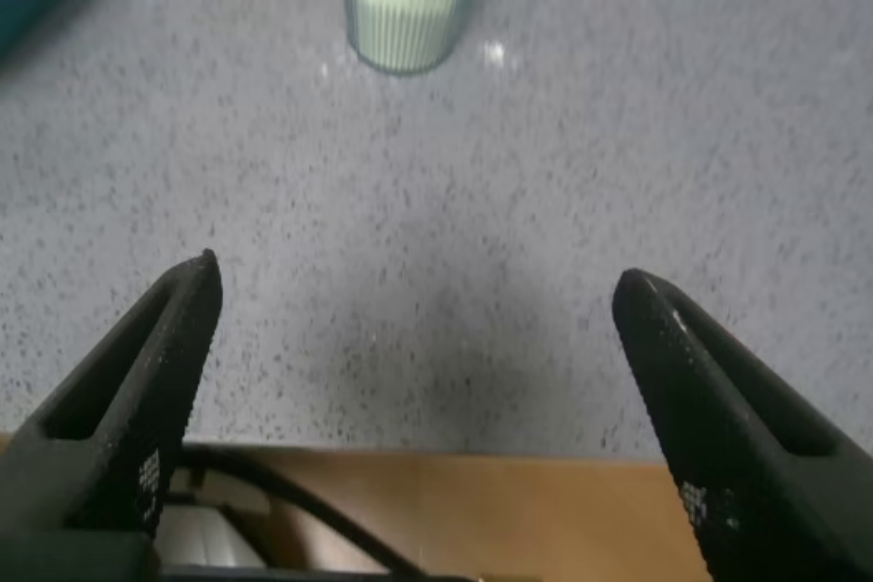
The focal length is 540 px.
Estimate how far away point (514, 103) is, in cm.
33.5
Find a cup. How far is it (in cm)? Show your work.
Position in the image: (409, 30)
Opposite edges: (348, 38), (458, 38)
Apparent span = 458 − 348 = 110 px
Physical span ≈ 6.7 cm
Depth = focal length × physical span ÷ apparent span = 540 × 6.7 ÷ 110 = 32.9 cm
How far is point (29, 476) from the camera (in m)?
0.068
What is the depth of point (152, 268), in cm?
29.7
